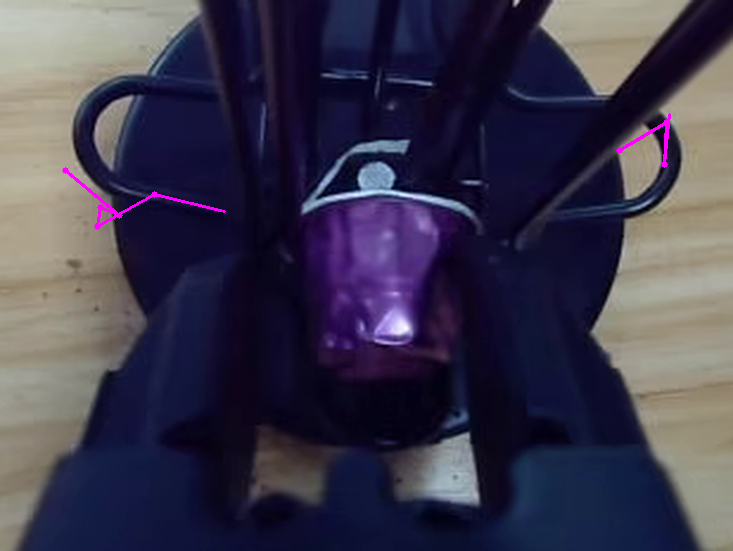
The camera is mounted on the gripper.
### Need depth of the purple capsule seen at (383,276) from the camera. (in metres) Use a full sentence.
From the viewpoint of this photo, the purple capsule seen at (383,276) is 0.114 metres away.

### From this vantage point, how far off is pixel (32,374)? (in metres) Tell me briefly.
Judging by eye, pixel (32,374) is 0.146 metres from the camera.

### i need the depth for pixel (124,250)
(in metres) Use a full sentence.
In this image, the depth of pixel (124,250) is roughly 0.146 metres.

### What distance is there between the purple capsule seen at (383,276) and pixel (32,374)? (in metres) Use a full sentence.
Measured point to point, the purple capsule seen at (383,276) and pixel (32,374) are 0.082 metres apart.

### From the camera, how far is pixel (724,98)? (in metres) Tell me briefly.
The depth of pixel (724,98) is 0.175 metres.

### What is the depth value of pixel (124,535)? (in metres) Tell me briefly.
Measured from the camera, pixel (124,535) is 0.060 metres away.

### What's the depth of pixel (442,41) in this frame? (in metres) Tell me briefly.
Pixel (442,41) lies at roughly 0.159 metres from the camera.

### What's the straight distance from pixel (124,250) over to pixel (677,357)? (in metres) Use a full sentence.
The direct distance between pixel (124,250) and pixel (677,357) works out to 0.123 metres.

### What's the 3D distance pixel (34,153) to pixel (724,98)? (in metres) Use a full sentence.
Measured in 3D, the distance from pixel (34,153) to pixel (724,98) is 0.164 metres.

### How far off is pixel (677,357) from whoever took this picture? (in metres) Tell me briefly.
The camera is separated from pixel (677,357) by 0.158 metres.

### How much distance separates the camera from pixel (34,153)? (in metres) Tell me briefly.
In camera coordinates, pixel (34,153) has a depth of 0.157 metres.

